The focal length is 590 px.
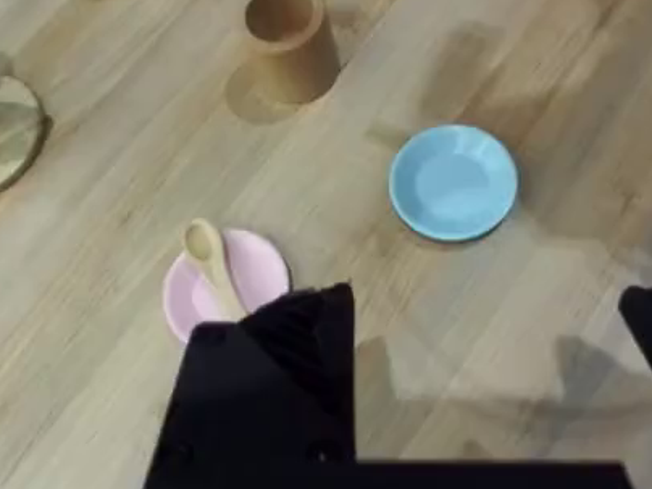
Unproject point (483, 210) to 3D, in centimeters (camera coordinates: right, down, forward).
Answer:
(9.8, -2.1, 36.2)

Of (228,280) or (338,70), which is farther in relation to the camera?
(338,70)

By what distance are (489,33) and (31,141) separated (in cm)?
33.3

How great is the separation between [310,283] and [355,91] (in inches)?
5.56

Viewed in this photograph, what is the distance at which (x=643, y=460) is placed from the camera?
0.30m

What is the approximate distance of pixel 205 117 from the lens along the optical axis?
424 millimetres

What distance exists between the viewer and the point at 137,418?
358 millimetres

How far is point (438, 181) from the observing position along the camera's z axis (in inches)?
14.75

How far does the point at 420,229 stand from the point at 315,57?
131 millimetres

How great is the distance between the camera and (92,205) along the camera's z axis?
414 millimetres

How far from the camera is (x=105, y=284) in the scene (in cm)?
39.2

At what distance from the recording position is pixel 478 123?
1.273ft

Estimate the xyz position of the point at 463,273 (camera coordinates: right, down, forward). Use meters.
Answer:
(0.085, 0.018, 0.355)

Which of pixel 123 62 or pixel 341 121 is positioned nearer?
pixel 341 121

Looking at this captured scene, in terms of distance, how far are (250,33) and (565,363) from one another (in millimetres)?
274

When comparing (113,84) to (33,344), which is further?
(113,84)

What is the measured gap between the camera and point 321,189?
0.39m
